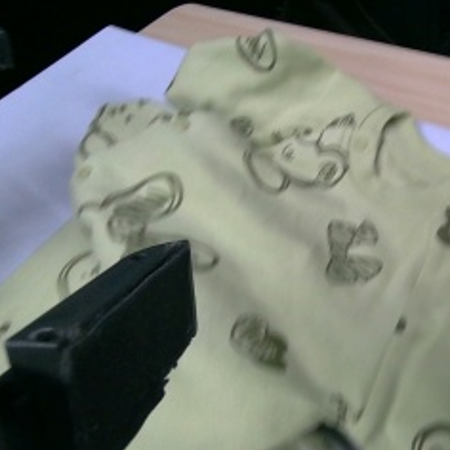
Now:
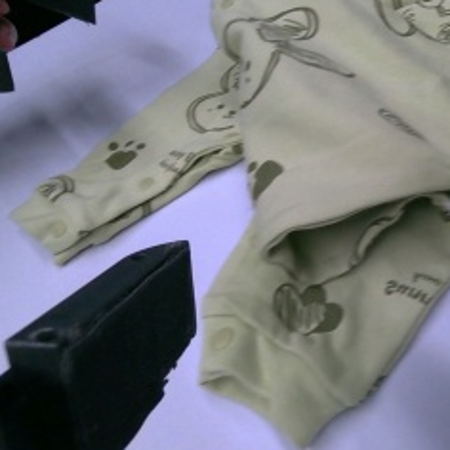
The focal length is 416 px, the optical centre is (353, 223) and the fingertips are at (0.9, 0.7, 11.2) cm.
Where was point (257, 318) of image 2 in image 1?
out of view
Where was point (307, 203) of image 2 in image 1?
out of view
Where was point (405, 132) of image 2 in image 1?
[255, 364]
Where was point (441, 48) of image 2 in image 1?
[317, 199]
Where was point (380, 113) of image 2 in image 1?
[232, 335]
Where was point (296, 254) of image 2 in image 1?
out of view
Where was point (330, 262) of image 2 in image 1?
out of view
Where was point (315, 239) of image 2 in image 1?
out of view
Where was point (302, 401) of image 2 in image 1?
out of view
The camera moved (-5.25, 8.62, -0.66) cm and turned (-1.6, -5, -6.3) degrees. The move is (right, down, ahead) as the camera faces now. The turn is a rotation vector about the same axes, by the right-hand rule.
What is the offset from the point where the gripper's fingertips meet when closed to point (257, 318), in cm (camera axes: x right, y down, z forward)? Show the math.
Match in image 1: out of view, so can't triangulate
Depth ≈ 16.5 cm
Right of the camera = (x − centre x) × depth ÷ focal length = (257 − 353) × 16.5 ÷ 416 = -3.8 cm
Down from the camera = (y − centre y) × depth ÷ focal length = (318 − 223) × 16.5 ÷ 416 = 3.8 cm
Offset = (right, down, depth) − fingertips = (-3.8, 3.8, 16.5) − (0.9, 0.7, 11.2) = (-4.7, 3.1, 5.3) cm
Is that point where the fingertips would close? no
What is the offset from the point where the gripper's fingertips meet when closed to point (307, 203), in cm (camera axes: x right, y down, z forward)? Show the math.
Match in image 1: out of view, so can't triangulate
Depth ≈ 16.2 cm
Right of the camera = (x − centre x) × depth ÷ focal length = (307 − 353) × 16.2 ÷ 416 = -1.8 cm
Down from the camera = (y − centre y) × depth ÷ focal length = (203 − 223) × 16.2 ÷ 416 = -0.8 cm
Offset = (right, down, depth) − fingertips = (-1.8, -0.8, 16.2) − (0.9, 0.7, 11.2) = (-2.7, -1.5, 5.0) cm
Is that point where the fingertips would close? no
